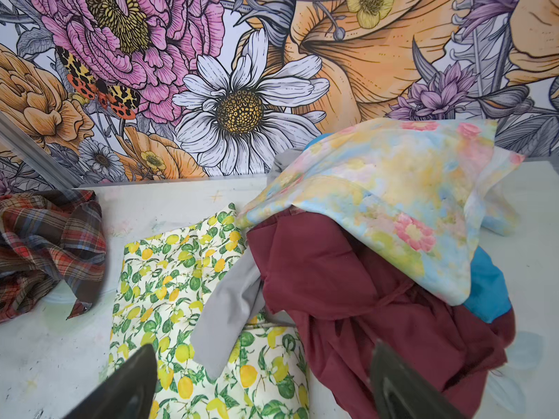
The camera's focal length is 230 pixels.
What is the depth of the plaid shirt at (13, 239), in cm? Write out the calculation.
Physical size ≈ 21.5 cm
Opposite edges: (8, 195), (23, 312)
Apparent size = √((23 − 8)² + (312 − 195)²) = 118 px
Depth = focal length × physical size / apparent size = 230 × 21.5 / 118 = 41.9 cm
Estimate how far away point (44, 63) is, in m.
0.46
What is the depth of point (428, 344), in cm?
21.2
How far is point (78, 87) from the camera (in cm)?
48.9
